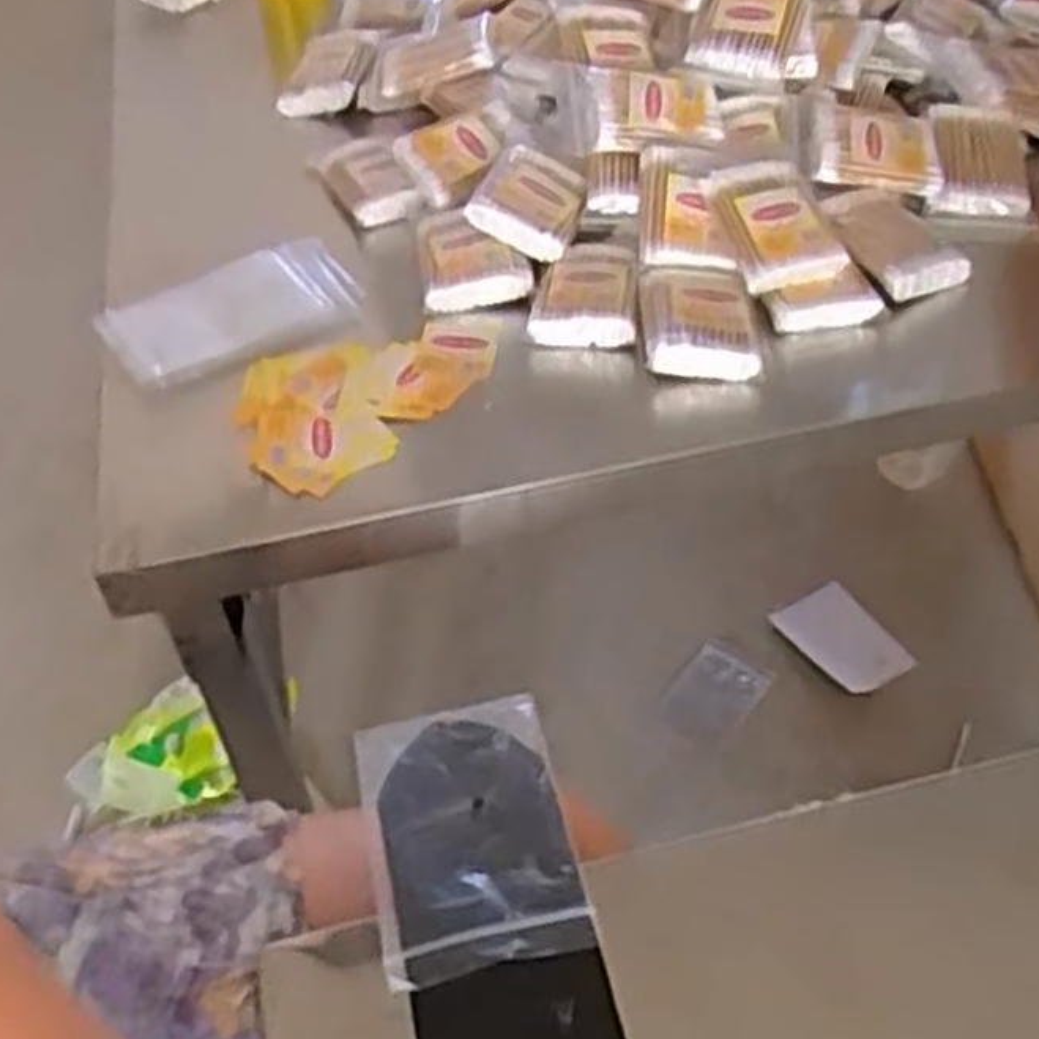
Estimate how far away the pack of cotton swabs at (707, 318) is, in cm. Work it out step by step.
Opposite edges: (639, 325), (755, 325)
Real size ≈ 5.8 cm
Apparent size = 755 − 639 = 116 px
Focal length ≈ 1220 px
Distance from the camera = focal length × real size / apparent size = 1220 × 5.8 / 116 = 61.0 cm
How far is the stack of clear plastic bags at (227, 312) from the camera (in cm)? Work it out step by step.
Opposite edges: (113, 355), (347, 271)
Real size ≈ 12.8 cm
Apparent size = √((347 − 113)² + (355 − 271)²) = 249 px
Distance from the camera = focal length × real size / apparent size = 1220 × 12.8 / 249 = 62.7 cm
